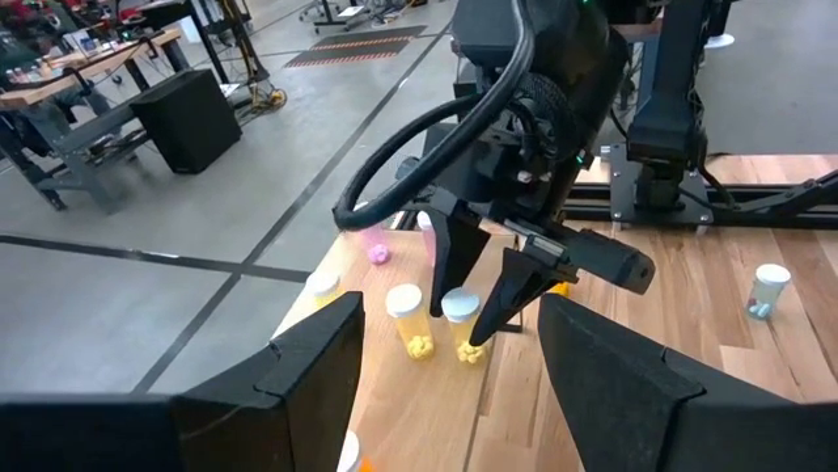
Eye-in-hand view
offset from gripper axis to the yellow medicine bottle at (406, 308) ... 0.021 m to the left and 0.091 m down
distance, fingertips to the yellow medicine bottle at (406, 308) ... 0.191 m
